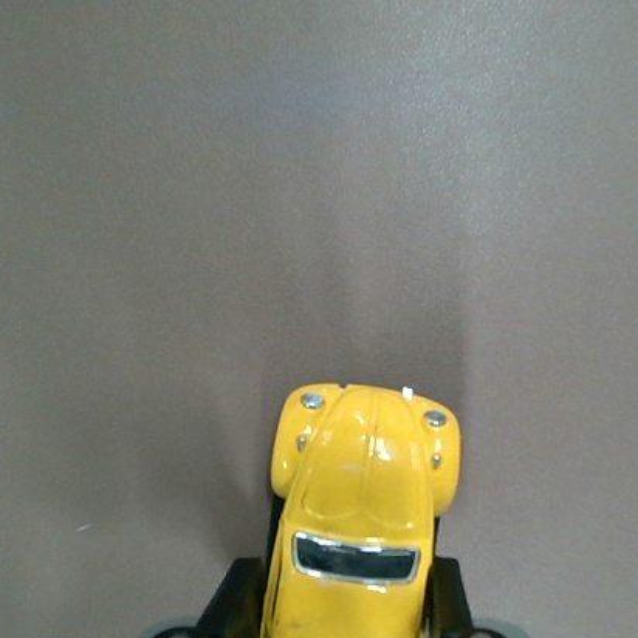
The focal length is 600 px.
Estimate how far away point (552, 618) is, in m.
0.18
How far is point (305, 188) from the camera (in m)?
0.16
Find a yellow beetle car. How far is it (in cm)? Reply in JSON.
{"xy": [364, 463], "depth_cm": 13.6}
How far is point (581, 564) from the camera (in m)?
0.18
